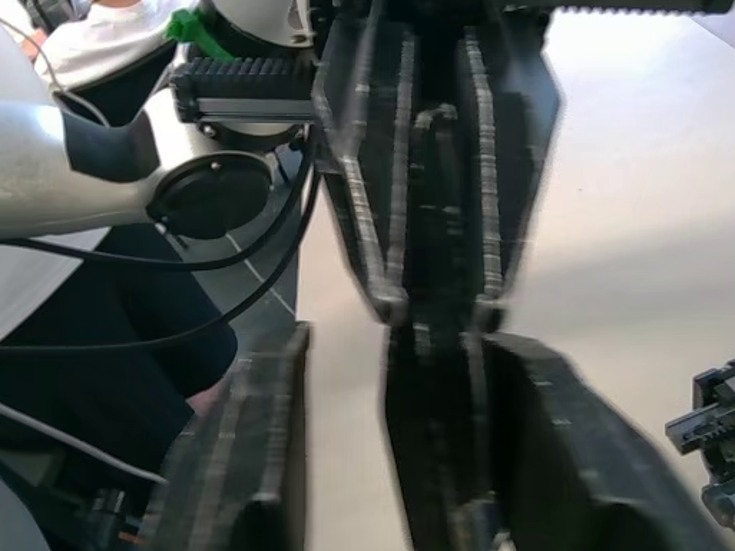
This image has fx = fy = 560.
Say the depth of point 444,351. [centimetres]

7.3 centimetres.

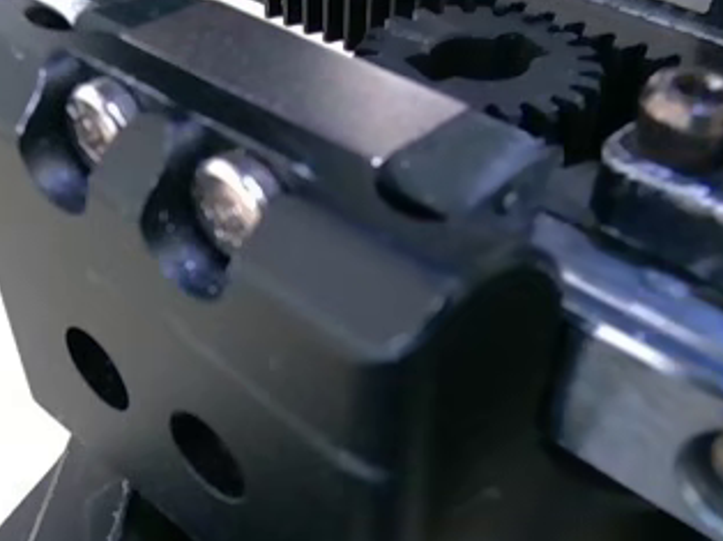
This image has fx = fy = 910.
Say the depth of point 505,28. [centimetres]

6.4 centimetres.

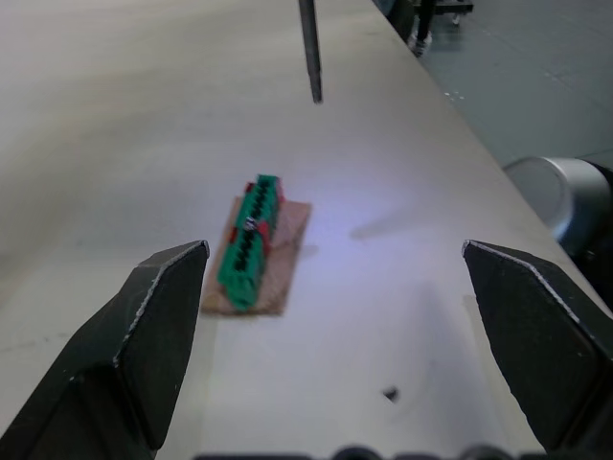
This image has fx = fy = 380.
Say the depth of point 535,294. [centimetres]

7.2 centimetres.

